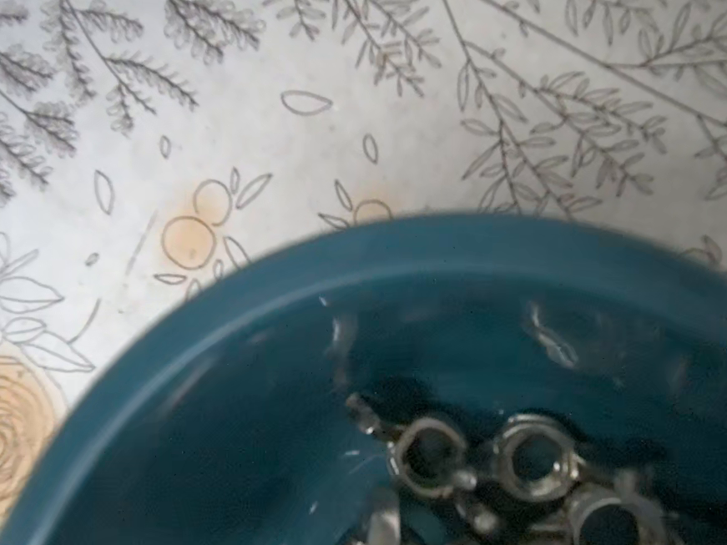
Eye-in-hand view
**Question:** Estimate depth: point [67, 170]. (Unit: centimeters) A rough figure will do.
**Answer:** 14 centimetres.

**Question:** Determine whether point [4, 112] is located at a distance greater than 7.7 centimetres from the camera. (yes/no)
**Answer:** Yes.

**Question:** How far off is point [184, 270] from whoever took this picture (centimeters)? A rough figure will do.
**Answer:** 13 centimetres.

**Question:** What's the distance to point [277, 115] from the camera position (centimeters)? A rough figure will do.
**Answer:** 13 centimetres.

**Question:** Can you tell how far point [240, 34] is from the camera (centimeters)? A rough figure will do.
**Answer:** 14 centimetres.

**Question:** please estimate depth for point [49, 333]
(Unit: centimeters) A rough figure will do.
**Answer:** 13 centimetres.

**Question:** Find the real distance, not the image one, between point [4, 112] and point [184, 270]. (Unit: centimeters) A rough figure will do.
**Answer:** 6 centimetres.

